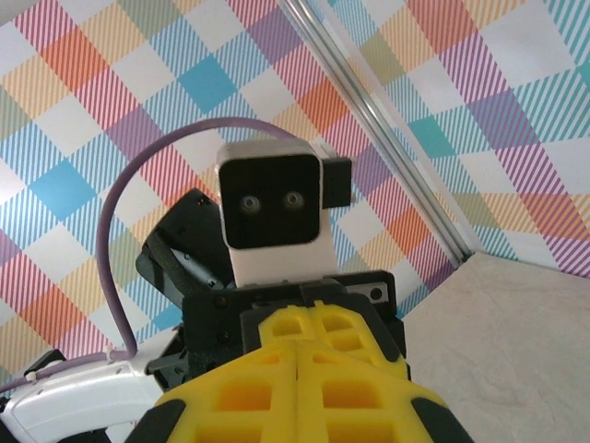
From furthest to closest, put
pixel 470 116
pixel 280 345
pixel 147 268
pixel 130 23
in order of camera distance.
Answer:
1. pixel 130 23
2. pixel 470 116
3. pixel 147 268
4. pixel 280 345

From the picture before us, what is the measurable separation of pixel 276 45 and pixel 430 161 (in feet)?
1.325

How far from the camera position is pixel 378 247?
0.844 meters

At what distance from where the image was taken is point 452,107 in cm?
59.1

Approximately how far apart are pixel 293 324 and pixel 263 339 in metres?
0.014

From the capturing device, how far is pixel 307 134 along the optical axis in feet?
2.573

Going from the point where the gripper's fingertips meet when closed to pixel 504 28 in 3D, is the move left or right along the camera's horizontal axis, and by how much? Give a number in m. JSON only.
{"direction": "right", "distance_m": 0.254}

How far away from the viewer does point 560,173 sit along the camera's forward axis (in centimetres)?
50.0

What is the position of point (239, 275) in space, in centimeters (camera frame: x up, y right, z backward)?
(-2.4, -2.4, -16.7)

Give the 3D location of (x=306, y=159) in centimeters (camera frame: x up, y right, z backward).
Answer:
(2.5, 0.6, -14.4)

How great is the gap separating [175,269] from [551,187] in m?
0.554

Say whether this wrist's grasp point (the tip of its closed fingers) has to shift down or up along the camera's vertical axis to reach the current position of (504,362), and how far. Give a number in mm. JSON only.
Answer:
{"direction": "down", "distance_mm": 178}

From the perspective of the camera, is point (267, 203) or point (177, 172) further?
point (177, 172)

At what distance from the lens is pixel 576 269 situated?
59.8cm

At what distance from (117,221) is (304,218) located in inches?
26.22

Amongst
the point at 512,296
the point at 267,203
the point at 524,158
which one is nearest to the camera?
the point at 267,203

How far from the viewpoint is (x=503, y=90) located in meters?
0.487

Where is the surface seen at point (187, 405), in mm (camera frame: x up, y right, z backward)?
(-32, -18, -63)

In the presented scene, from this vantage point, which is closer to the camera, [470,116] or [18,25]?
[470,116]

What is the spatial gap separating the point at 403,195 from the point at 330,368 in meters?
0.818

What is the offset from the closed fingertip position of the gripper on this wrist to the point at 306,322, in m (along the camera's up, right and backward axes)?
(-0.001, 0.004, -0.039)

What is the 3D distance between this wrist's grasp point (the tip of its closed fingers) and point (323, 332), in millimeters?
36

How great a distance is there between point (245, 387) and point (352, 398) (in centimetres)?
2.2

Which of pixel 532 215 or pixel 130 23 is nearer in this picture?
pixel 532 215

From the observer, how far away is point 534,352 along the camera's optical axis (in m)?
0.532

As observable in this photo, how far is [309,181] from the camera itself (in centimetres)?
14.8

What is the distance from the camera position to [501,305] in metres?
0.647
